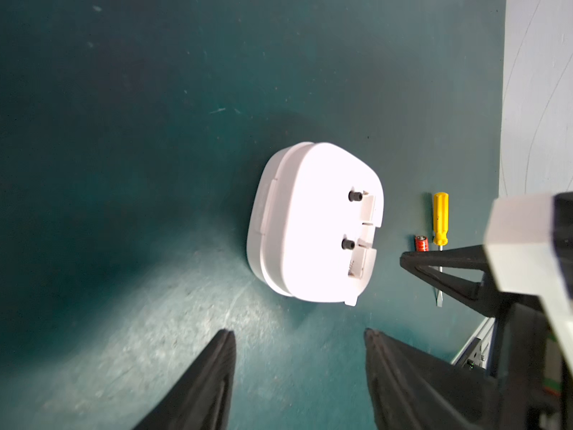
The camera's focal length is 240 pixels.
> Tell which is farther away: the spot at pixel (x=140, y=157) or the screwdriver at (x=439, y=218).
the screwdriver at (x=439, y=218)
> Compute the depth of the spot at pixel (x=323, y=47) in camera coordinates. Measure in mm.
approx. 171 millimeters
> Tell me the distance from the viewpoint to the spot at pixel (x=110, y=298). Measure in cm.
approx. 11.7 centimeters
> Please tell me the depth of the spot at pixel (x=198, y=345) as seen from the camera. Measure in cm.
approx. 14.0 centimeters
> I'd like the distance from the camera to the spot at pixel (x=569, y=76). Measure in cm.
approx. 41.5 centimeters
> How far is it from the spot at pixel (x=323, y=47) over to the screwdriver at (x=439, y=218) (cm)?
approx. 23.6 centimeters
